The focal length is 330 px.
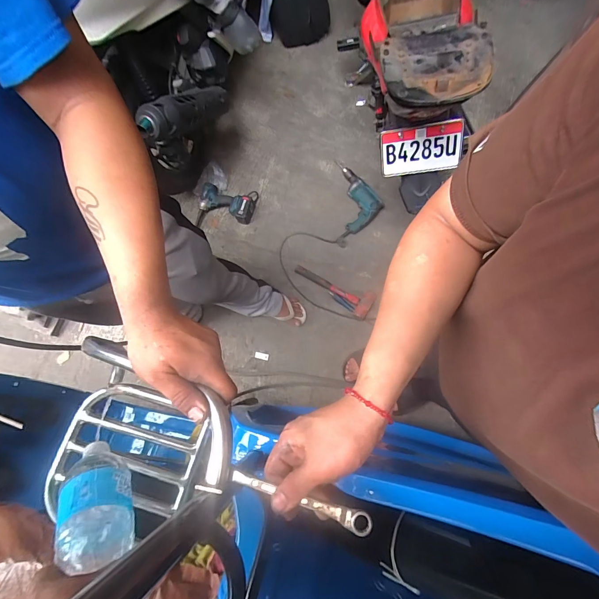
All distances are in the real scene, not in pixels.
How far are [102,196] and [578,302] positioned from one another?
43.5cm

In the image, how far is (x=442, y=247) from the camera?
0.334 meters

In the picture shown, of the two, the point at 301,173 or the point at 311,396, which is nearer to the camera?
the point at 311,396

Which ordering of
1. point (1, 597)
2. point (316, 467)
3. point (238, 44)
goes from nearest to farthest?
point (316, 467) → point (1, 597) → point (238, 44)

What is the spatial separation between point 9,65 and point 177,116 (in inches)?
34.77

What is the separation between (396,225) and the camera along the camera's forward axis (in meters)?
1.523

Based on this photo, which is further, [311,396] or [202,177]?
[202,177]

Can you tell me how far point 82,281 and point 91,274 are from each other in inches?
1.20

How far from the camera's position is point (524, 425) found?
28.9 centimetres

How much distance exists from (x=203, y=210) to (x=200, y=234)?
0.736m

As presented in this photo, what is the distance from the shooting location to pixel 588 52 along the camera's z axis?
20.1 cm

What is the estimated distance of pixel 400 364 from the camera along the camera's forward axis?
319mm

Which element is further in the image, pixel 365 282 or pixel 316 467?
pixel 365 282

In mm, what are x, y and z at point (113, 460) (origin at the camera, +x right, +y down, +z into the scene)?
(-262, 227, 481)

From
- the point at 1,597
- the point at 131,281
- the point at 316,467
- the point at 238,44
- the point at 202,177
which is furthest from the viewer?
the point at 202,177

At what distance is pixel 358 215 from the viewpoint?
1.465 m

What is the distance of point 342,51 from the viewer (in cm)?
148.3

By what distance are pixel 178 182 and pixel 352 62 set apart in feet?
3.218

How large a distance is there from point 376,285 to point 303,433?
3.906ft

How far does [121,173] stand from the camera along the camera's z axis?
0.362 m

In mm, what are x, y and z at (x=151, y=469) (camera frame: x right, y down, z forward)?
(-256, 294, 588)

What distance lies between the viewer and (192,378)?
1.165ft

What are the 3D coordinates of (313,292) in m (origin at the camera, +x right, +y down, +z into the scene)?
(0.061, -0.030, 1.434)
